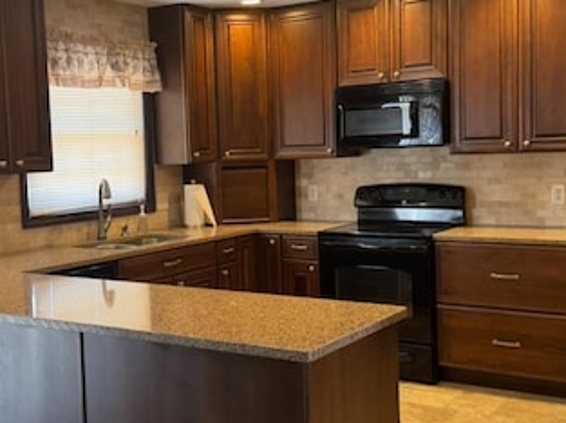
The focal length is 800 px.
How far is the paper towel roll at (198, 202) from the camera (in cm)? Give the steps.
Edges: (199, 183), (199, 227)
True span ~ 29.5 cm
Apparent span = 227 - 183 = 44 px
Depth = focal length * true span / apparent span = 800 * 29.5 / 44 = 536.4 cm
